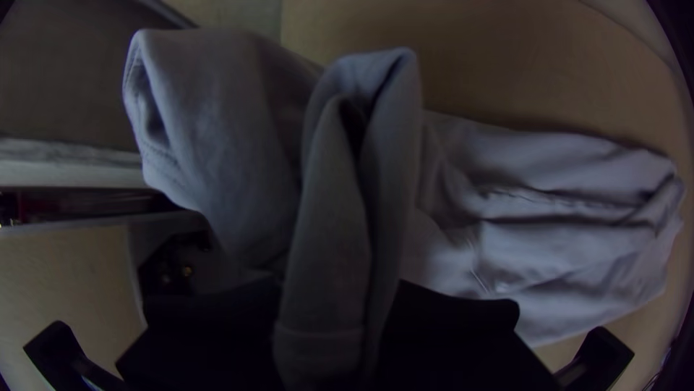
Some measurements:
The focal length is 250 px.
Point (196, 53) is at a depth of 0.068 meters.
The picture puts point (210, 140) at a depth of 0.079 meters.
Measured from the camera, the closer of point (541, 148) and point (181, 62) is point (181, 62).
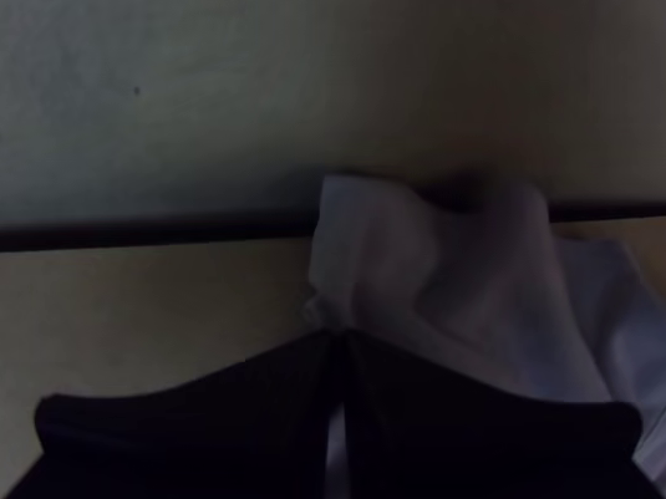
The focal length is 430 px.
Point (183, 161) is at a depth of 0.129 meters.
The picture puts point (16, 122) at a depth of 0.097 meters.
Measured from the camera, the closer of point (74, 319) and point (187, 219) is point (74, 319).
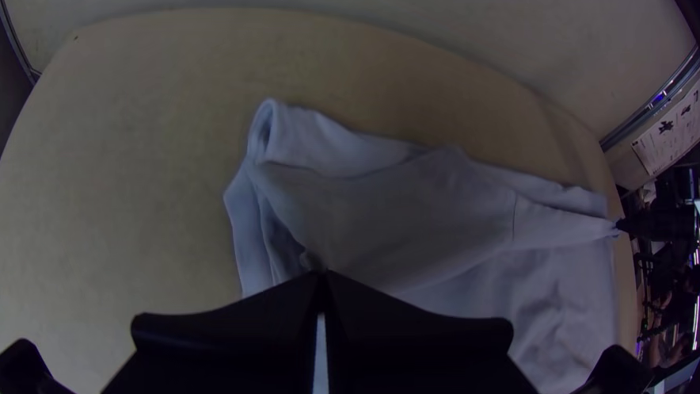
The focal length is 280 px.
Point (167, 62) is at a depth of 0.206 meters.
The picture puts point (97, 142) at a depth of 0.153 meters.
Measured from the camera, the closer of point (129, 264) and point (468, 6) is point (129, 264).
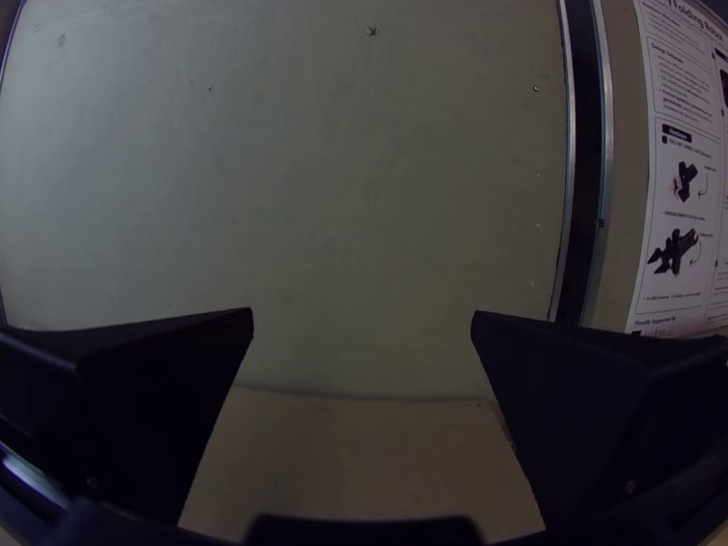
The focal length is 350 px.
Point (359, 279) is at a depth of 0.592 meters.
The picture puts point (265, 502) at a depth of 0.374 meters.
Measured from the camera, the closer of point (140, 257) and point (475, 88) is point (475, 88).
